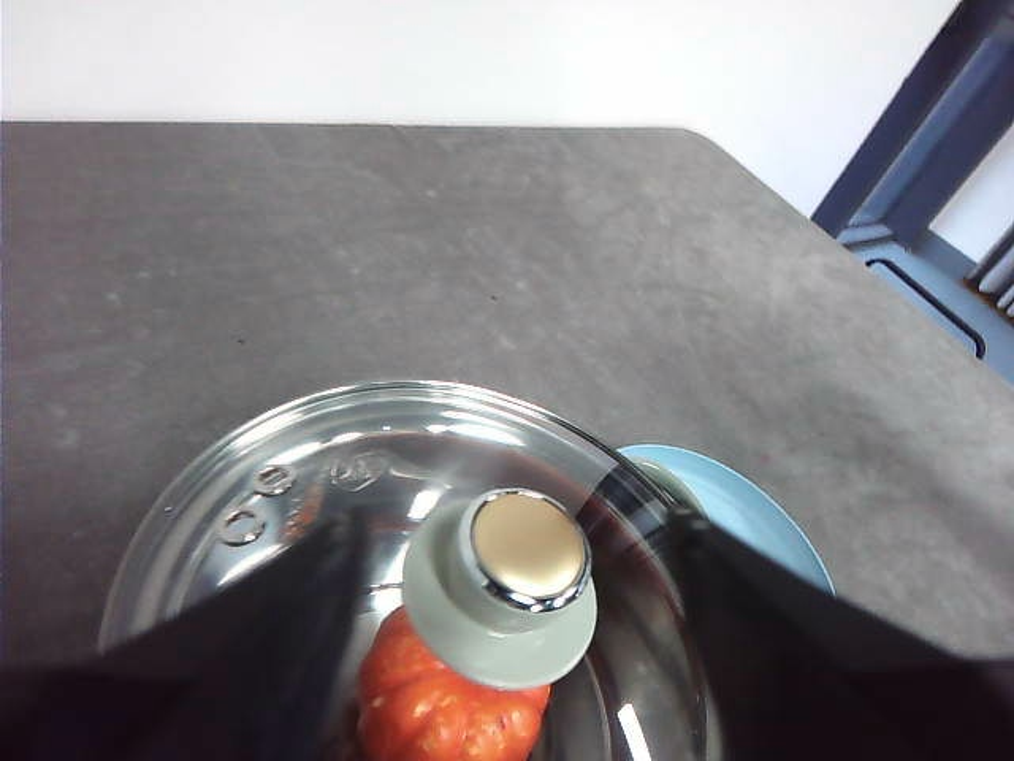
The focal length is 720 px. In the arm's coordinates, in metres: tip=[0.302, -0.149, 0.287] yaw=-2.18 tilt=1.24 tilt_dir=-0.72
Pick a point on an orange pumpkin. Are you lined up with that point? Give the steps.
Orange pumpkin: at (423, 712)
Where the gripper would land, going straight down: below the image
Gap right in the image ≈ 0.013 m
Gap up in the image ≈ 0.039 m
Image right, in the arm's axes = (cos(yaw), sin(yaw)) = (cos(-2.18), sin(-2.18)) = (-0.572, -0.820)
Image up, in the arm's axes = (-sin(yaw), cos(yaw)) = (0.820, -0.572)
Move = gap right × image right + gap up × image up = 0.013 × (-0.572, -0.820) + 0.039 × (0.820, -0.572) = (0.025, -0.033) m
Target = tip + move = (0.302, -0.149) + (0.025, -0.033) = (0.327, -0.182) m
Length of the move = √(0.025² + (-0.033)²) = 0.041 m
Lined up (within 0.02 m)? 0.041 ≥ 0.02, so no
